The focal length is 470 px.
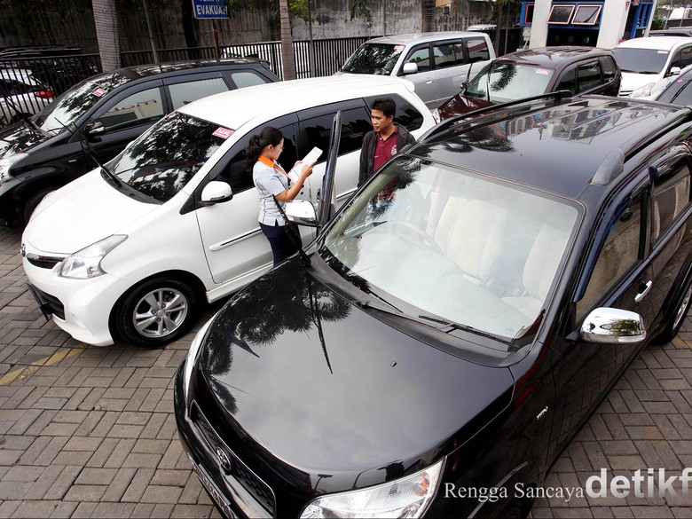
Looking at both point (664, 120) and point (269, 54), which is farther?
point (269, 54)

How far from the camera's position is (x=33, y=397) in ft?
11.7

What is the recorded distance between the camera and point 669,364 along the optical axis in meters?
3.75

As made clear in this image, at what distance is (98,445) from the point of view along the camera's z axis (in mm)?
3129

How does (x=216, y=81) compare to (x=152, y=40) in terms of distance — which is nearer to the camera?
(x=216, y=81)

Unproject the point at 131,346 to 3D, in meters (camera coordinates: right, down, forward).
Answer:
(-1.84, 0.75, 4.05)

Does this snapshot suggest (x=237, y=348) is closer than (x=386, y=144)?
Yes

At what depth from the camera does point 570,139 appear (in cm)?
282

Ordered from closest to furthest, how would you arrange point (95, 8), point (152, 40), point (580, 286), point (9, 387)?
1. point (580, 286)
2. point (9, 387)
3. point (95, 8)
4. point (152, 40)

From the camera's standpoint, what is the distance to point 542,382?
7.00ft

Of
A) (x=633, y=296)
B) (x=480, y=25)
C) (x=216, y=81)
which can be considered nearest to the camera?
(x=633, y=296)

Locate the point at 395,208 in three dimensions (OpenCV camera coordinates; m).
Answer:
(0.31, -0.33, 2.98)

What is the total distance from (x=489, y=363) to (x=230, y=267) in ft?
8.72

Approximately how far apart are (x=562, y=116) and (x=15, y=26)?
15216 mm

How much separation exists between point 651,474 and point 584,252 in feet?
5.31

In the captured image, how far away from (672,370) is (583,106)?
2164 millimetres

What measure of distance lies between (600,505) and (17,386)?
416cm

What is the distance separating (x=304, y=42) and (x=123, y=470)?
39.8ft

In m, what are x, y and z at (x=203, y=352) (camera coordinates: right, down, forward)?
(-0.77, 0.50, 2.54)

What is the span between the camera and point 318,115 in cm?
448

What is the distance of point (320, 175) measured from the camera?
14.9 ft

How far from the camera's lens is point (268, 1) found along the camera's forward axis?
50.5 feet

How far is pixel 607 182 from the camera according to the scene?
236 centimetres
